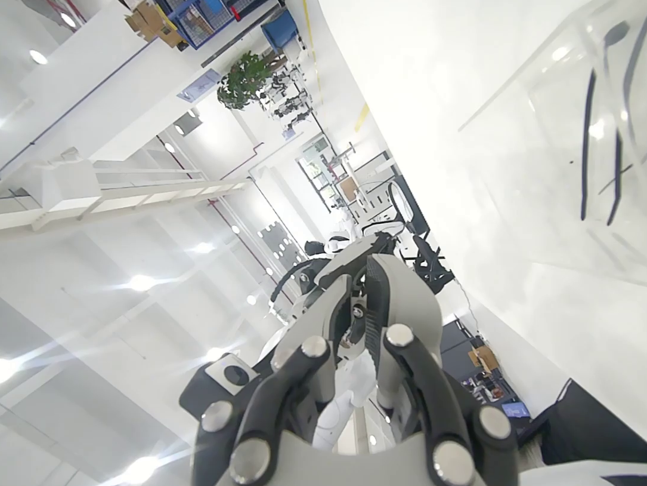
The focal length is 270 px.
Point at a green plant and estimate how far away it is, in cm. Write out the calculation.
Pixel: (240, 86)
Edge pixels: (225, 106), (262, 60)
Span in pixels = √((262 - 225)² + (106 - 60)²) = 59 px
True span ≈ 105.1 cm
Depth = focal length · true span / span in pixels = 270 · 105.1 / 59 = 481.0 cm
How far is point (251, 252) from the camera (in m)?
6.77
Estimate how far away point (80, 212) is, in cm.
422.2
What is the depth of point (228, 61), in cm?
446.7
